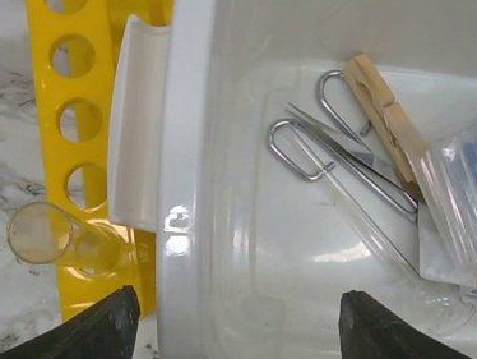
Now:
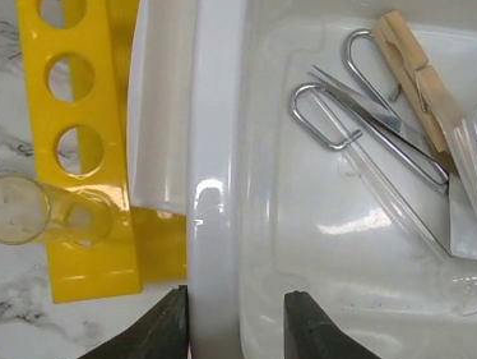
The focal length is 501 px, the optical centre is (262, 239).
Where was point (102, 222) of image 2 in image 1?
[110, 253]
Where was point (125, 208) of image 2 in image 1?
[130, 241]
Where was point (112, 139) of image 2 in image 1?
hidden
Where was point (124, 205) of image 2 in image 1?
[129, 238]
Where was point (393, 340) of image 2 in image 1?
out of view
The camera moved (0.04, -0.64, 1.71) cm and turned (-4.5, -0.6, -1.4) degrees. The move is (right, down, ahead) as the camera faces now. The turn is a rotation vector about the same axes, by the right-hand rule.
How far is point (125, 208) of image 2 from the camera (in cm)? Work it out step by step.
Same point in image 1: (130, 241)
Lens distortion: small
With the camera's turn undone = (130, 241) rotated by (4.5, 0.6, 1.4) degrees = (136, 198)
Disparity in x = 136 - 125 = 11 px
Pixels from centre = 136 - 262 = -126 px
Depth = (focal length * move right - pixels from centre * move ahead) / disparity = (501 * 0.04 - (-126) * 1.71) / 11 = (20.04 - (-215.46)) / 11 = 235.5 / 11 = 21.4 cm
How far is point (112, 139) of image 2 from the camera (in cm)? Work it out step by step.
Same point in image 1: hidden, so can't triangulate
Depth ≈ 22.0 cm
